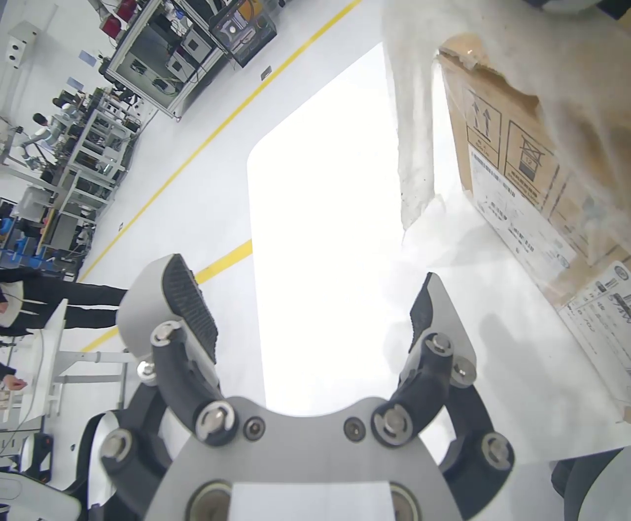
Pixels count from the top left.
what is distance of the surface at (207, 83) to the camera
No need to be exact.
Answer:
2.8m
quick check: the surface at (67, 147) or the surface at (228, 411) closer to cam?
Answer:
the surface at (228, 411)
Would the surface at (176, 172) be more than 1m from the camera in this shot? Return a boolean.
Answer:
true
